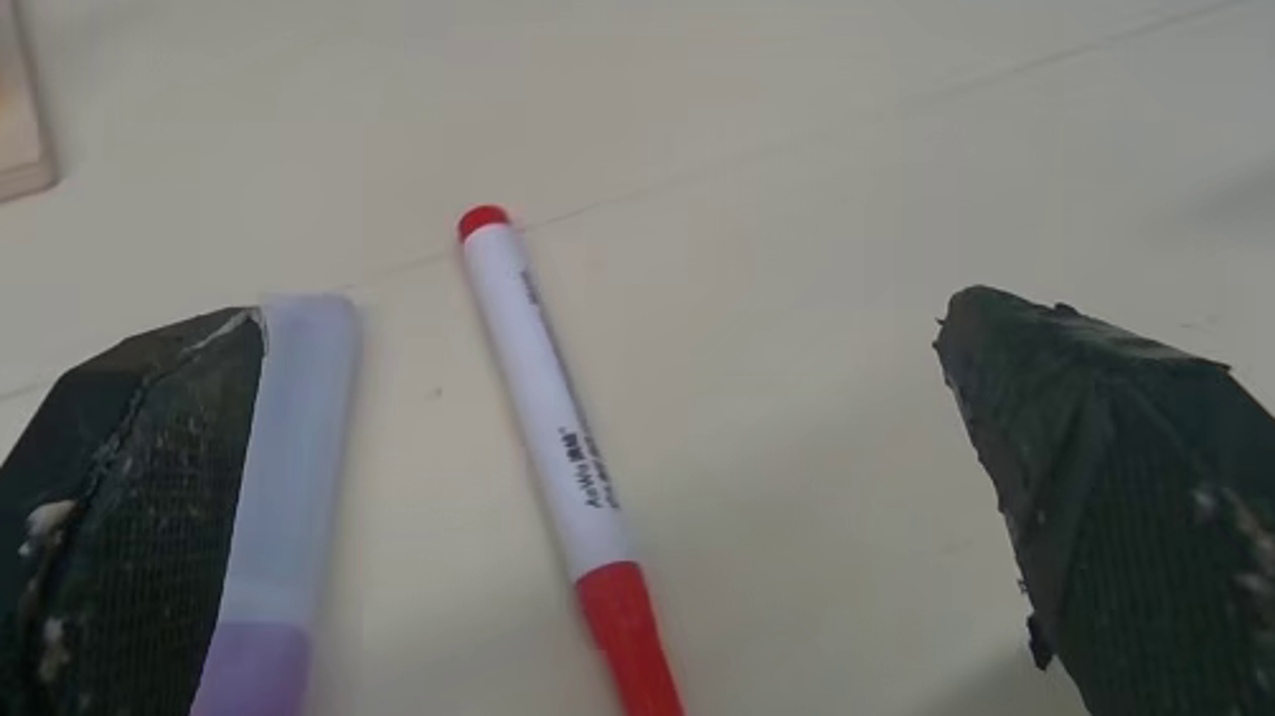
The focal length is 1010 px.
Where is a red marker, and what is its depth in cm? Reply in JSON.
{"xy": [580, 496], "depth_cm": 21.0}
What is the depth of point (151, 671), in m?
0.072
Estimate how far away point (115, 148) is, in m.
0.295
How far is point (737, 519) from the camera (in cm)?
21.2
